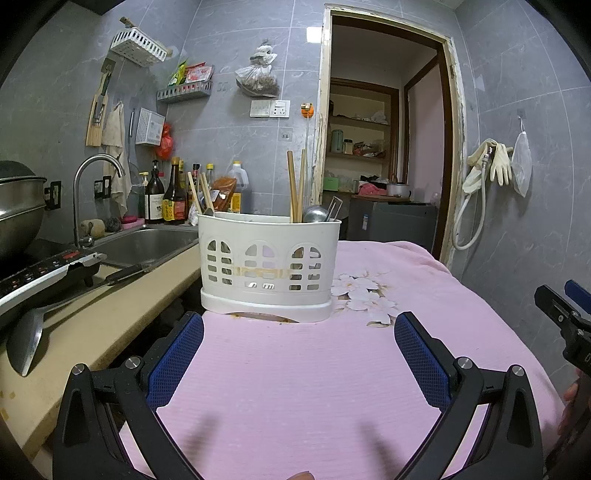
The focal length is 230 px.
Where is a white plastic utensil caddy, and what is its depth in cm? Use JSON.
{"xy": [261, 264], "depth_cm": 26.4}
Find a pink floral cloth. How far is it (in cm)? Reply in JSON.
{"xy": [276, 400], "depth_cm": 15.8}
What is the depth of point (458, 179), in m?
0.881
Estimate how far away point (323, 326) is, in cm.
27.6
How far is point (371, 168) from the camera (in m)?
2.144
